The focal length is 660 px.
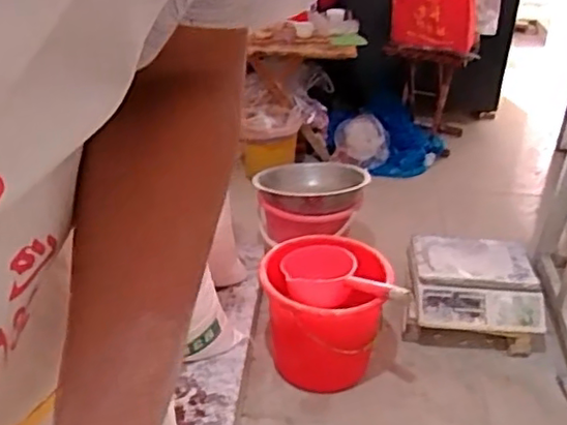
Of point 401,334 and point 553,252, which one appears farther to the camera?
point 553,252

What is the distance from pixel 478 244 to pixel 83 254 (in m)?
1.771

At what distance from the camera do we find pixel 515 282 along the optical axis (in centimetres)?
182.8

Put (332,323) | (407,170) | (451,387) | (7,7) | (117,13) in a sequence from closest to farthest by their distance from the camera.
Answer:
(7,7), (117,13), (332,323), (451,387), (407,170)

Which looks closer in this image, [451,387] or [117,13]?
[117,13]

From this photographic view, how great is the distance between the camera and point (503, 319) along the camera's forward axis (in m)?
1.814

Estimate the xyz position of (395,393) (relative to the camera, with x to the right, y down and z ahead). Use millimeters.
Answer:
(290, 468, 1694)

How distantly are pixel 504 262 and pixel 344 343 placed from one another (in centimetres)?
65.5

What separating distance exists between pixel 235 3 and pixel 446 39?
2.464 metres

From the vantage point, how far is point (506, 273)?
73.20 inches

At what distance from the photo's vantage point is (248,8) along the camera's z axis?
32.8cm

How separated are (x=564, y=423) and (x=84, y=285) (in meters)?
1.619

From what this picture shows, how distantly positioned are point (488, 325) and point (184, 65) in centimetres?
162.2

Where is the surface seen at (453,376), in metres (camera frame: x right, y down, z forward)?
(0.456, 0.441, 1.760)

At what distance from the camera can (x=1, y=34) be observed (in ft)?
0.554

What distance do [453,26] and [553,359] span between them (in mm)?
1408

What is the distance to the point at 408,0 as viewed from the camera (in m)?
2.780

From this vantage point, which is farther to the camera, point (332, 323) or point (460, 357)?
point (460, 357)

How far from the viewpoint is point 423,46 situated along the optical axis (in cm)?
269.2

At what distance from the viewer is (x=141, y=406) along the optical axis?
29.5cm

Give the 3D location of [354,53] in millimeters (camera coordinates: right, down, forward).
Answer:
(269, -605, 2532)

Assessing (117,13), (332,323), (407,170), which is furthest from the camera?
(407,170)

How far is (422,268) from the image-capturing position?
1869 mm
